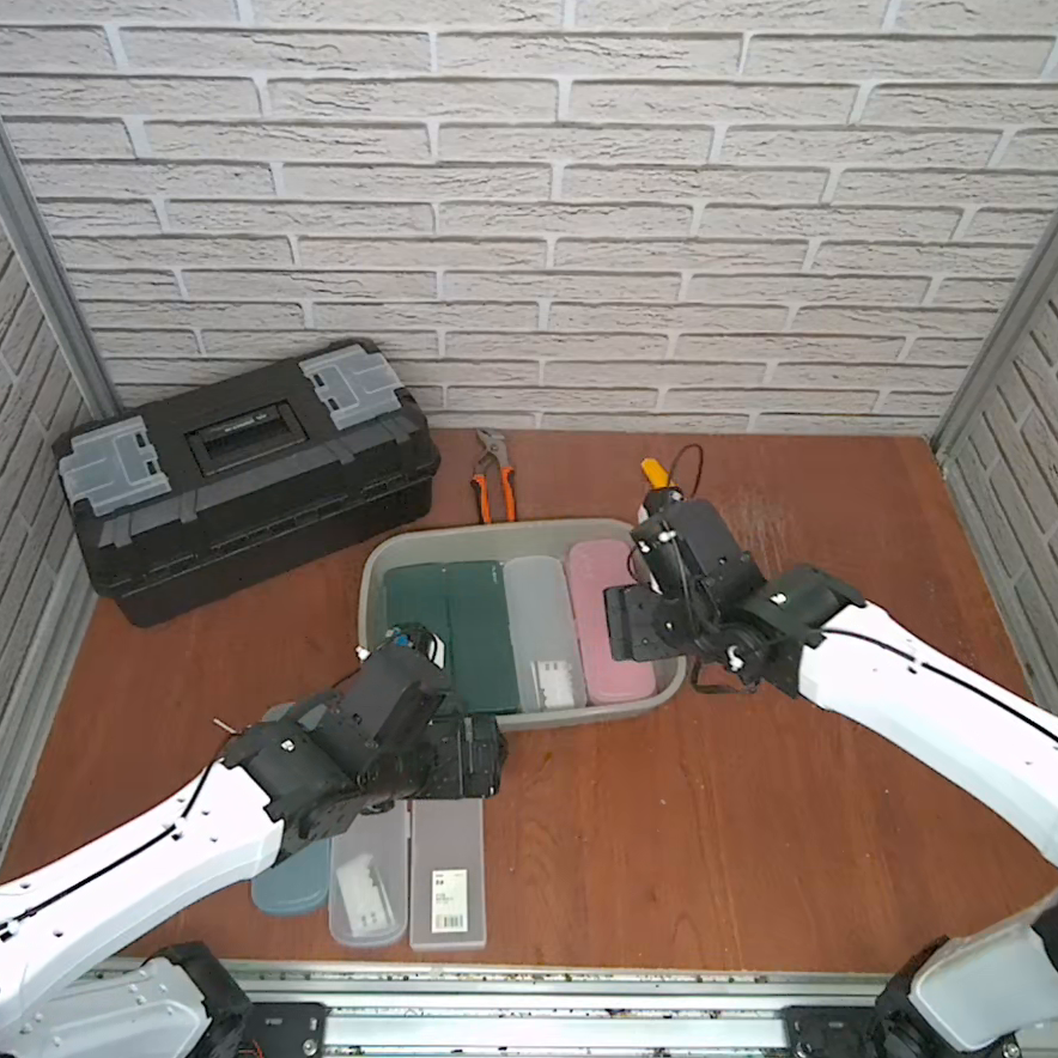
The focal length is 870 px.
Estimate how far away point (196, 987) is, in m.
0.65
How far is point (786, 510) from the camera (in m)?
1.15
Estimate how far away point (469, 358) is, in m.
1.17
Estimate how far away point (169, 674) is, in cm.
99.9
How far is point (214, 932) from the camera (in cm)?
82.4
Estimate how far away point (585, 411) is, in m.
1.25
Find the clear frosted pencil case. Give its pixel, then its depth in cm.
(542, 655), 99.5 cm
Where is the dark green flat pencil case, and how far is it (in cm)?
(481, 658), 97.9 cm
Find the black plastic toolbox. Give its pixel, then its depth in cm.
(188, 506), 93.0 cm
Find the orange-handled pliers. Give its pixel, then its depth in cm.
(493, 460), 119.9 cm
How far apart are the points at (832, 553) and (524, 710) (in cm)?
45.9
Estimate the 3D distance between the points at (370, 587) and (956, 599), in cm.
71.7
